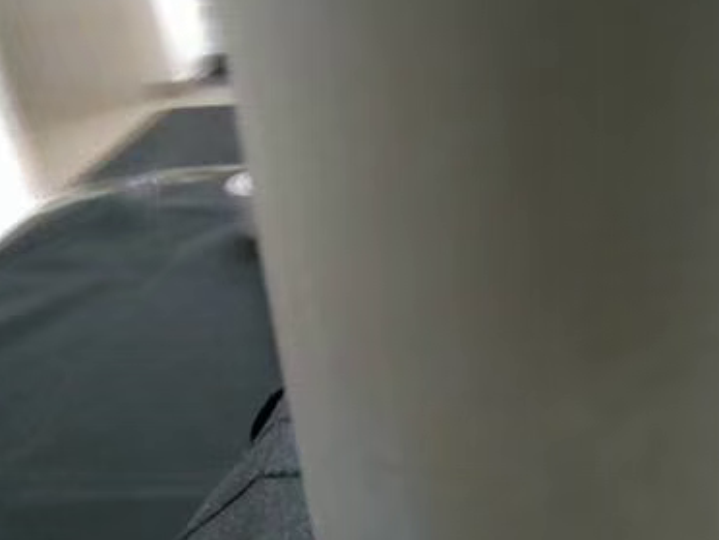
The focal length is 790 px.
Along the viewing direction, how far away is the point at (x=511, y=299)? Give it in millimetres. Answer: 46 millimetres
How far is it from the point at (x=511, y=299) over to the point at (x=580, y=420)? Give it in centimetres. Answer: 1.0 centimetres
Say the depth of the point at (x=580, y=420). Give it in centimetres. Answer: 4.9 centimetres
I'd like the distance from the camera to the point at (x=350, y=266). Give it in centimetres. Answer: 4.9 centimetres
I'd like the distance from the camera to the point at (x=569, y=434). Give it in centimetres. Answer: 4.9 centimetres
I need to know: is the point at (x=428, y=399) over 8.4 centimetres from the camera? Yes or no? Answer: no
